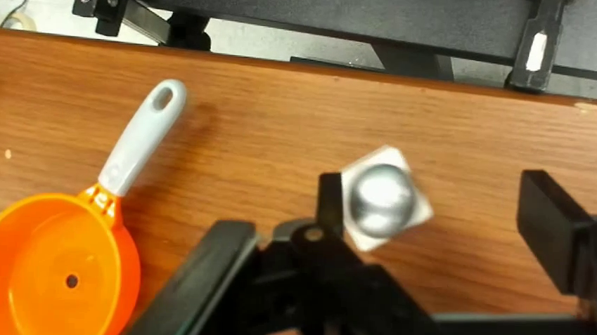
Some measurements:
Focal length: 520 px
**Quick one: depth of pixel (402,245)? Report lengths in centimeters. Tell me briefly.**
It's 24.3 cm away.

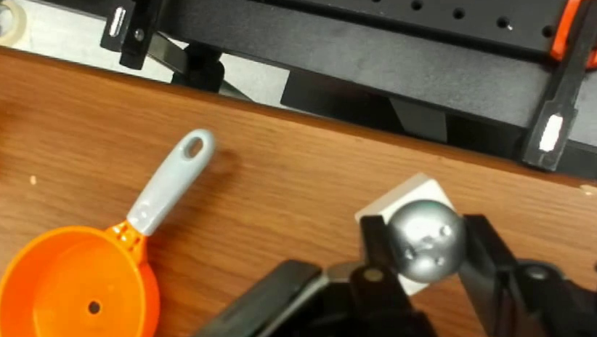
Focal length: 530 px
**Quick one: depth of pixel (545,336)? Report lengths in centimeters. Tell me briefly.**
It's 9.6 cm away.

